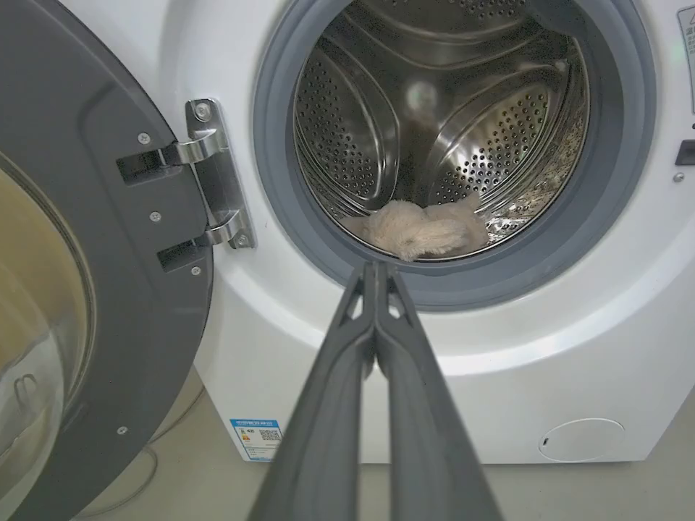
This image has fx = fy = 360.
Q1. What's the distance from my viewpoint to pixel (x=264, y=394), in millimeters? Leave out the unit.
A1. 472

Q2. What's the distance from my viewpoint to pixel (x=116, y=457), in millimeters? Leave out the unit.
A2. 330

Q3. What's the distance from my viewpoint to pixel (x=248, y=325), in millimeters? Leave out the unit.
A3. 407

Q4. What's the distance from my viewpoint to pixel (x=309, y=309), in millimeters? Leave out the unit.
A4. 411

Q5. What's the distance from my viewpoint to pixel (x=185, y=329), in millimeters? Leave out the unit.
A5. 329

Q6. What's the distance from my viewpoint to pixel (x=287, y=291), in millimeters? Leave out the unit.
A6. 401

